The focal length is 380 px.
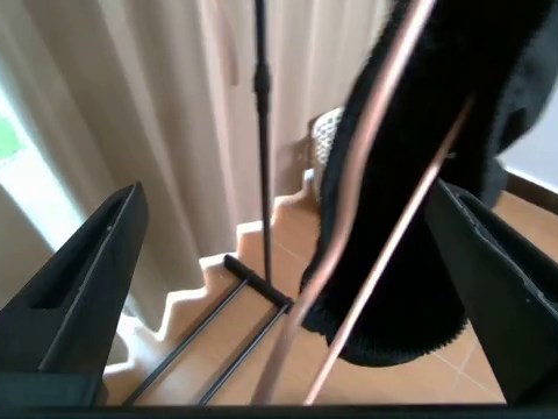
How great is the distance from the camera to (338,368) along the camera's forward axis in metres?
1.157

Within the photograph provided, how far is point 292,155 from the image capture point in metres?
1.329

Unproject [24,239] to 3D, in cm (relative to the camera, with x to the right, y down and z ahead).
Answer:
(-45.8, 5.4, 65.8)

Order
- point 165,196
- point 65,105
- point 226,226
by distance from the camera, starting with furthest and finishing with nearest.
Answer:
1. point 226,226
2. point 165,196
3. point 65,105

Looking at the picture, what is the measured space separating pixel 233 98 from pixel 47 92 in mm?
435

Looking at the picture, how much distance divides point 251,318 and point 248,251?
0.870ft

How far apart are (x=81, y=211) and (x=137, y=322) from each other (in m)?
0.630

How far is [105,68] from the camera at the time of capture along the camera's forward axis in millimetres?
618

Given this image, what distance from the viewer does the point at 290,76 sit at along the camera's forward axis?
102.1 cm

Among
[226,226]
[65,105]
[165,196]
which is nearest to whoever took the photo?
[65,105]

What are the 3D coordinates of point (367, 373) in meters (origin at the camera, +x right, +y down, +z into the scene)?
(0.266, 0.494, 1.154)

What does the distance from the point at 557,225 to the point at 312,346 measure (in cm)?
111.3

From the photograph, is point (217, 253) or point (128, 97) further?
point (217, 253)

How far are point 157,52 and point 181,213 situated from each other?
460 mm

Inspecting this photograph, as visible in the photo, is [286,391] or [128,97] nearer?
[128,97]

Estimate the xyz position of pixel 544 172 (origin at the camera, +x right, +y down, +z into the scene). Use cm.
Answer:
(103.8, -14.3, 152.7)

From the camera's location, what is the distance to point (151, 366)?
1127 millimetres

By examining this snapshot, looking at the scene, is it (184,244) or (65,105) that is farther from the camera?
(184,244)

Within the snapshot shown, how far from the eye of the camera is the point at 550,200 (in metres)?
1.551

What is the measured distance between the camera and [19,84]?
19.63 inches

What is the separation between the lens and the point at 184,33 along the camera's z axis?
0.690 metres

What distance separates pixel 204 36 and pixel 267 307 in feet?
2.813

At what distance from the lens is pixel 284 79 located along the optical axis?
1017 mm
